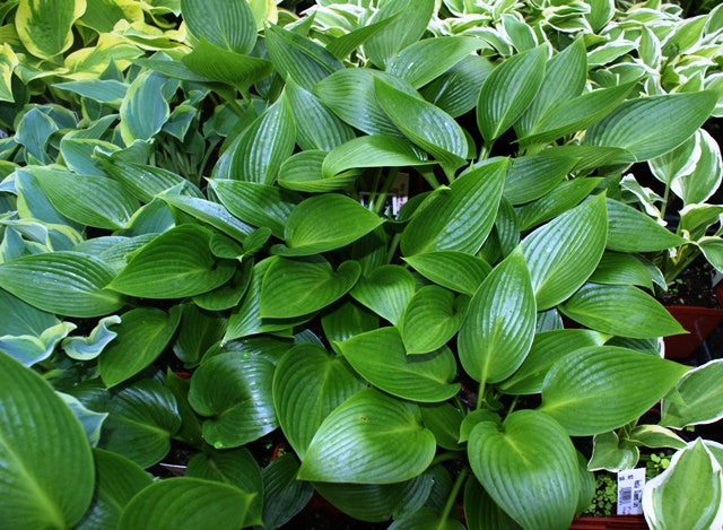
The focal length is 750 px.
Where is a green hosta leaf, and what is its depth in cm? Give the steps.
Pixel: (606, 388)
Edge pixels: (542, 402), (687, 368)
Size in the image = √((687 - 542)² + (402 - 368)²) = 149 px
True size ≈ 15.7 cm
Depth = focal length × true size / size in the image = 750 × 15.7 / 149 = 79.0 cm
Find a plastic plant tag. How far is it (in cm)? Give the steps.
Pixel: (630, 491)
Edge pixels: (628, 514), (633, 469)
Size in the image = √((633 - 628)² + (514 - 469)²) = 45 px
True size ≈ 5.6 cm
Depth = focal length × true size / size in the image = 750 × 5.6 / 45 = 93.3 cm
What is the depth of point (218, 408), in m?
0.868
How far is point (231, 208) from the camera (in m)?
0.886
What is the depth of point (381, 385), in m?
0.804
